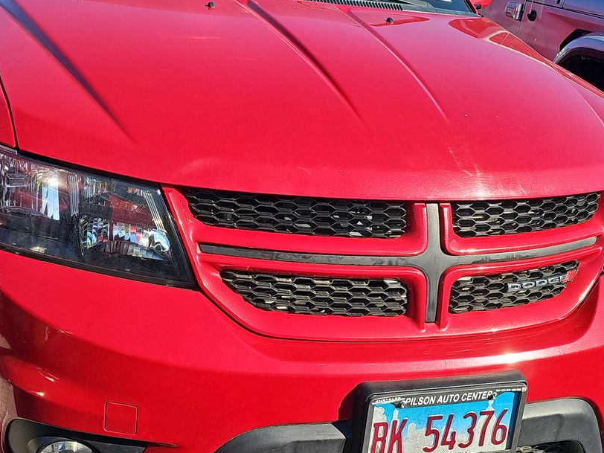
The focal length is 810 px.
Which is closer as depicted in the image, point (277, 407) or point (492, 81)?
point (277, 407)

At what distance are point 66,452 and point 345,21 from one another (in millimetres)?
1394

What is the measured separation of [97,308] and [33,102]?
1.48 ft

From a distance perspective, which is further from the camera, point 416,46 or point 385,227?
point 416,46

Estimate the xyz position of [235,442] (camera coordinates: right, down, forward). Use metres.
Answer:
(-0.12, 0.40, 1.54)

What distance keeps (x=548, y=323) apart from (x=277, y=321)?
60 centimetres

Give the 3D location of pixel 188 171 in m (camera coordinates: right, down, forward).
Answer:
(-0.22, -0.10, 1.54)

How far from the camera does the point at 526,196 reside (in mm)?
1695

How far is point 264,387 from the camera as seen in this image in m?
1.52

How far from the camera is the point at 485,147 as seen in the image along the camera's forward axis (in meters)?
1.74

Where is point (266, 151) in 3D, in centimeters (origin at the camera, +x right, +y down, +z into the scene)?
(-7, -15, 158)

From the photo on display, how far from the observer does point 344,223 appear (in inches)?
63.0

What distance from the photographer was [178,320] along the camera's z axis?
1.51m

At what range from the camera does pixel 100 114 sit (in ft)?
5.28

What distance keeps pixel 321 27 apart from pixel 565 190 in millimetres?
844

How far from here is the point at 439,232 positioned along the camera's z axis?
163 cm

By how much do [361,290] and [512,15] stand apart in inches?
164

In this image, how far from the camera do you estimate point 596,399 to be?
181 cm

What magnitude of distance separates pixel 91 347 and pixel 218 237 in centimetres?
31

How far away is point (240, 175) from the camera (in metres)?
1.55

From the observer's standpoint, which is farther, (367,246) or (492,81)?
(492,81)
